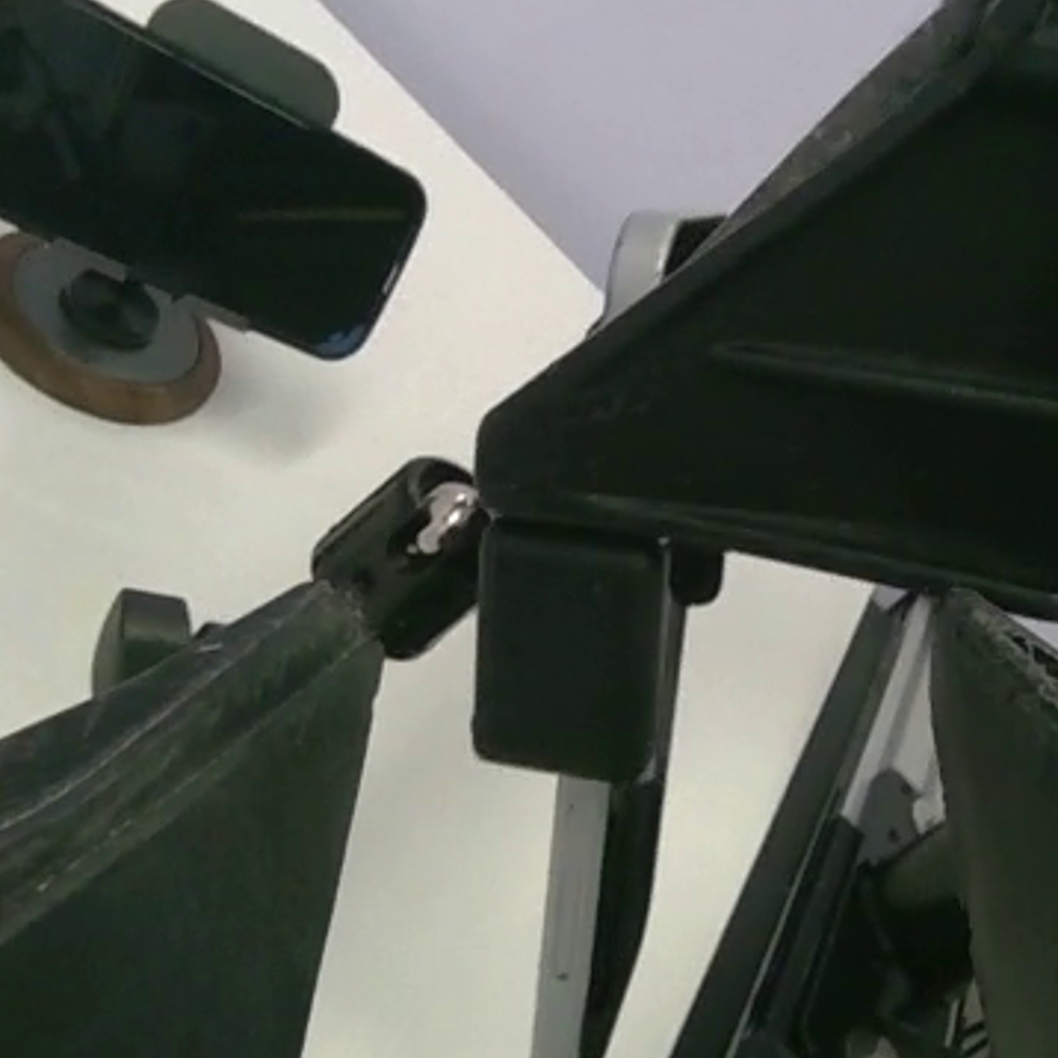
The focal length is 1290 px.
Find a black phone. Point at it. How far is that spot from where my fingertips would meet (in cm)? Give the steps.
Where the fingertips would meet: at (644, 606), depth ≈ 14.9 cm
Black phone: at (107, 146), depth ≈ 41.0 cm
Ahead = object depth - fingertip depth = 41.0 - 14.9 = 26.1 cm
Right of the fingertips ≈ -18.1 cm
Down from the fingertips ≈ -11.8 cm
Distance = sqrt(ahead^2 + right^2 + down^2) = sqrt(26.1^2 + (-18.1)^2 + (-11.8)^2) = 33.9 cm
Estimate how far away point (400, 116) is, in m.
0.770
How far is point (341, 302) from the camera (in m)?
0.459
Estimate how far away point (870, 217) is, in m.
0.152
